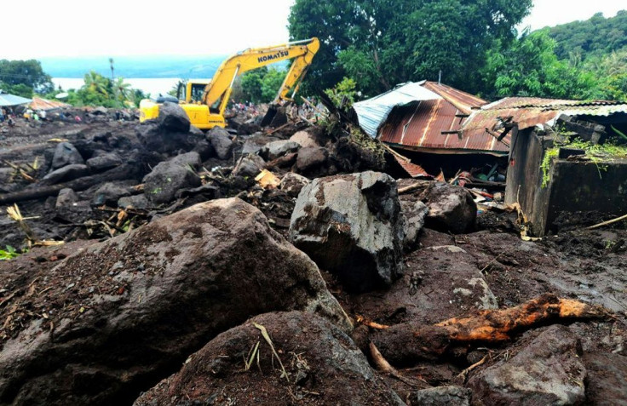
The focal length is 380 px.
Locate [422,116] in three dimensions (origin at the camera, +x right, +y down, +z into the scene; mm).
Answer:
(3787, -3030, 13383)

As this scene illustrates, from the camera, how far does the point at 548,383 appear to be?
2.42 meters

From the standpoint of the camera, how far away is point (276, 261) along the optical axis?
10.6 feet

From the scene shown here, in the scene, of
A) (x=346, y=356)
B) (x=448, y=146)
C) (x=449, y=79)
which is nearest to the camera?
(x=346, y=356)

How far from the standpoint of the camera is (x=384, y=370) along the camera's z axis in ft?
9.96

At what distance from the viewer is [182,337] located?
2.74 meters

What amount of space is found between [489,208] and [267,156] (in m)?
6.33

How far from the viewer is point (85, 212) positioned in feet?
26.8

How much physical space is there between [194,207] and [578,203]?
6301 mm

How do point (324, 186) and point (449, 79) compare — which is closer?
point (324, 186)

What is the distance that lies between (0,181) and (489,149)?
47.3 feet

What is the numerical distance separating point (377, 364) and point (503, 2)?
2108cm

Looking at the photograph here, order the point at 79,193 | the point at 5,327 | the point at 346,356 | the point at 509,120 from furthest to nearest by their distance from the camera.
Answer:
the point at 79,193 > the point at 509,120 > the point at 5,327 > the point at 346,356

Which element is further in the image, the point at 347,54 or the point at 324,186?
the point at 347,54

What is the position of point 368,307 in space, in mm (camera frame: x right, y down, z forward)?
(635, 1211, 4438)

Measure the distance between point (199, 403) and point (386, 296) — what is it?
10.4ft

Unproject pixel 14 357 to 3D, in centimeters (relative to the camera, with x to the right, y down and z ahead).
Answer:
(-187, 97, 241)

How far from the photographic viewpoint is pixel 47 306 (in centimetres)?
264

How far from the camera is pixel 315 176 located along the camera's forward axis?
9.91 metres

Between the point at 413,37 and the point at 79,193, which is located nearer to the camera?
the point at 79,193

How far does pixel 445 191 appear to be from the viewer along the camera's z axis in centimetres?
713

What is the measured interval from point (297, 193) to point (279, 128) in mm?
8289

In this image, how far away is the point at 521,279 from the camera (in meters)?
5.26
